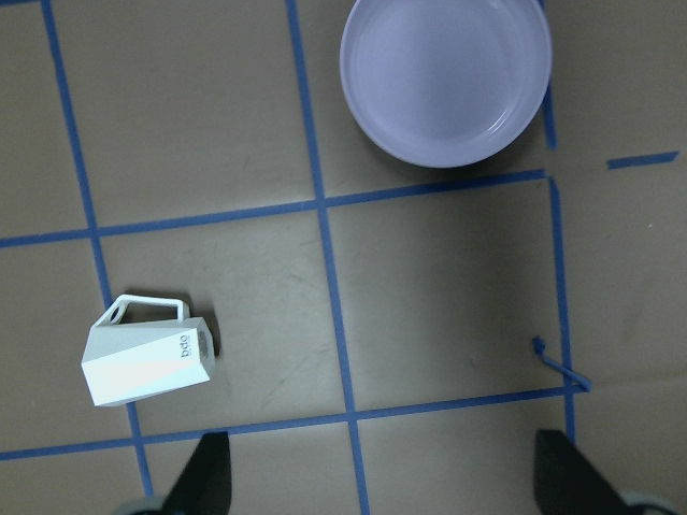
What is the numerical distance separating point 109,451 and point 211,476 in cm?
51.8

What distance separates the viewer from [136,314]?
0.534 meters

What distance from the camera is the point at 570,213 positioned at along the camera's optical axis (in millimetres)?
514

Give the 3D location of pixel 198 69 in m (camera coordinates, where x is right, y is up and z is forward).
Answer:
(-0.144, 0.186, 0.493)

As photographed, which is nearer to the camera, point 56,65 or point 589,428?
point 56,65

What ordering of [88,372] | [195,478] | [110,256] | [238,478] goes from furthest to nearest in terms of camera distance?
[238,478] → [110,256] → [88,372] → [195,478]

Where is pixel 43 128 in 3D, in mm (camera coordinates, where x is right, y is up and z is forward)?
(-303, 130, 503)

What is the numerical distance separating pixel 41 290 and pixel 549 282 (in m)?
0.540

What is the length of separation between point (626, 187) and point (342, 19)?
33.4 cm

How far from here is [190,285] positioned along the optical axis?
1.736 ft

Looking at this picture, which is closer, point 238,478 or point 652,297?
point 652,297

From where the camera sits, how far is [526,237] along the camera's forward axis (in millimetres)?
518

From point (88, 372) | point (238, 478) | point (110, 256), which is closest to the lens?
point (88, 372)

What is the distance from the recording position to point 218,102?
49.8 centimetres

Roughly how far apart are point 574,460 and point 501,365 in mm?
438

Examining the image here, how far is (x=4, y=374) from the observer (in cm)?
54.6

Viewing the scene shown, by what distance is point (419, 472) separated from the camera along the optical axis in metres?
0.563

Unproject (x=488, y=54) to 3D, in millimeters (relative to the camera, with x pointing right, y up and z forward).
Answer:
(141, 198, 482)

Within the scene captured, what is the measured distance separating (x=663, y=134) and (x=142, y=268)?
55.5cm

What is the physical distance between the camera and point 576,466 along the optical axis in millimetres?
122

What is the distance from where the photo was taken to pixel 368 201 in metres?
0.513

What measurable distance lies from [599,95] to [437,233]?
0.211 m
